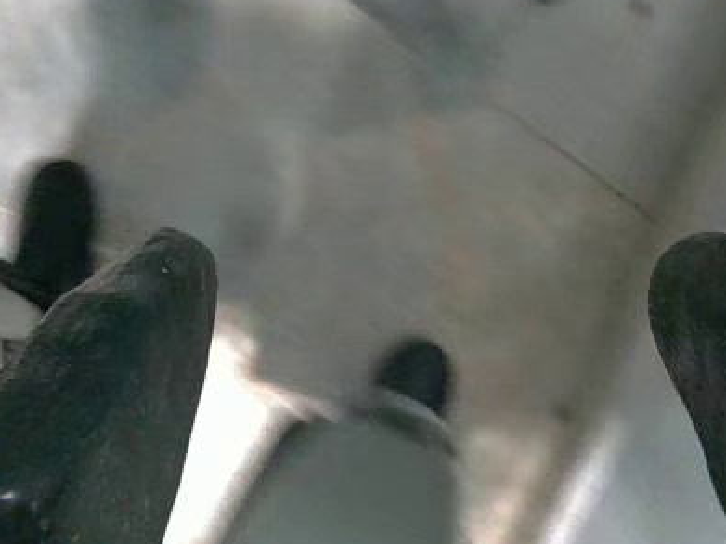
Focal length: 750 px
* **the spot at column 342, row 52 z distance from camera (inches):** 25
* **the spot at column 526, row 422 depth value (inches):** 25
* **the spot at column 398, row 26 depth (from camera) (inches):** 25
* **the spot at column 242, row 383 distance from lens (inches):** 26
* **range the spot at column 364, row 299 to the spot at column 342, row 52 (inches):** 8
* **more remote of the spot at column 364, row 299 and the spot at column 147, row 310:** spot at column 364, row 299
